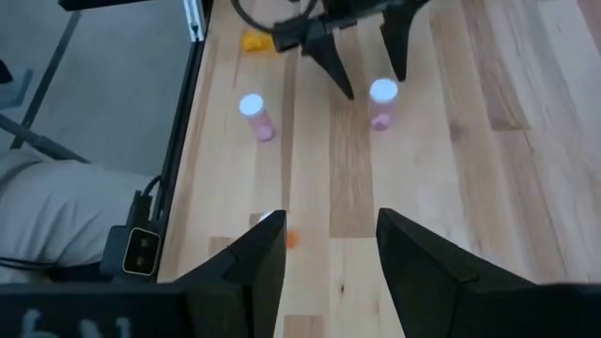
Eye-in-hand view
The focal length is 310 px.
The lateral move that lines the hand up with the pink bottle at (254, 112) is 64 millimeters left.
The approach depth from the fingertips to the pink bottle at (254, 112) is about 222 millimeters.
